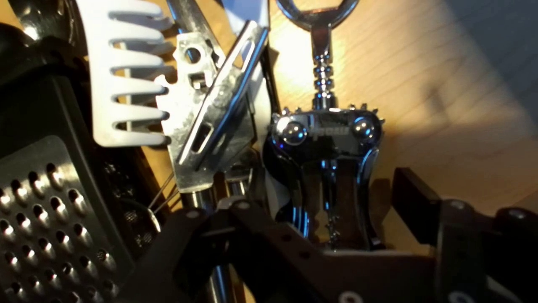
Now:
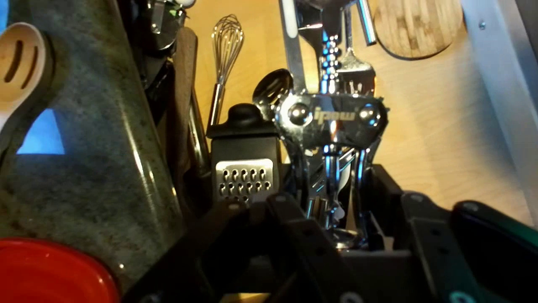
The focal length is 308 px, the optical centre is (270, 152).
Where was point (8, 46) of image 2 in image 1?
out of view
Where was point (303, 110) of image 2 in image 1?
moved
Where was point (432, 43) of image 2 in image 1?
out of view
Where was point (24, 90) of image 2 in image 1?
out of view
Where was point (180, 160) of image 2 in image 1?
out of view
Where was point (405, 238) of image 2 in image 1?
on the gripper
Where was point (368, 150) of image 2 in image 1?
moved
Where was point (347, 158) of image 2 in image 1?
moved
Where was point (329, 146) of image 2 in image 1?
moved
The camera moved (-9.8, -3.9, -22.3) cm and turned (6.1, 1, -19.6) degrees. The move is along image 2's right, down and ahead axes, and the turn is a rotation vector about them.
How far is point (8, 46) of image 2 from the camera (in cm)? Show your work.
In image 1: out of view, so can't triangulate
Depth ≈ 27.8 cm
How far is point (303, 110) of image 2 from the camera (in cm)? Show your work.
In image 1: it moved, so can't triangulate
Depth ≈ 15.0 cm
